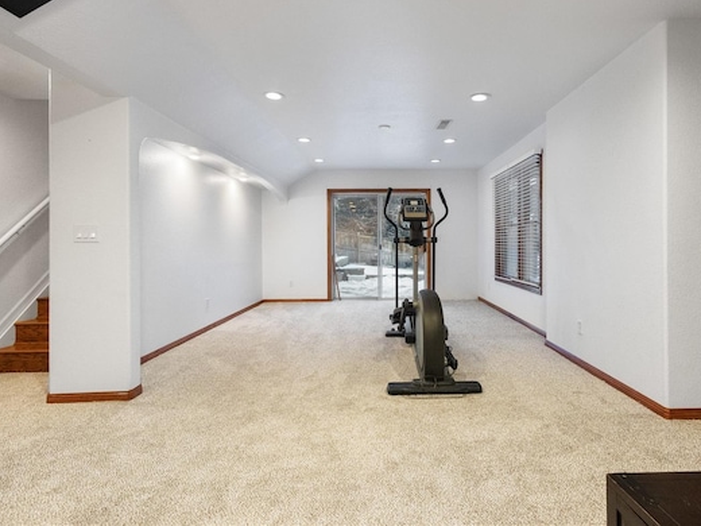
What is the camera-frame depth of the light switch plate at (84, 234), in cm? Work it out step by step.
Edge pixels: (73, 234), (98, 234)
Physical size across the line of sight ≈ 17.1 cm
Size in pixels = 98 - 73 = 25 px
Focal length ≈ 410 px
Distance from the camera = focal length · physical size / size in pixels = 410 · 17.1 / 25 = 280.4 cm
